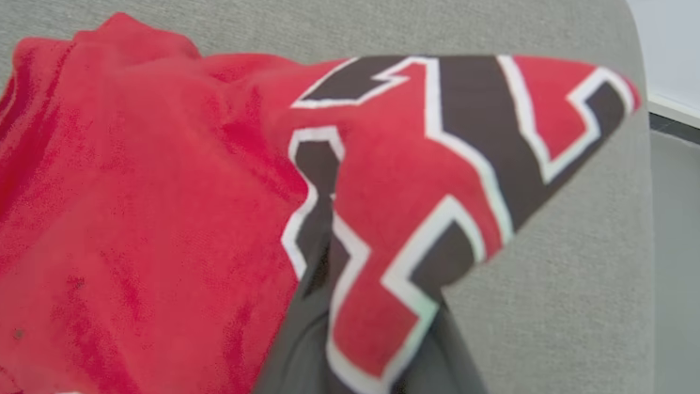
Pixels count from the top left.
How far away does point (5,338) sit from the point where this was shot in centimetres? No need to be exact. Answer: About 13 centimeters.
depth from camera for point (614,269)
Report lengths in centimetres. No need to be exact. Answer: About 26 centimeters.
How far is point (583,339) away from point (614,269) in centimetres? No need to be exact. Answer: About 5 centimeters.
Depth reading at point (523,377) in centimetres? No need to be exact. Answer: About 23 centimeters.
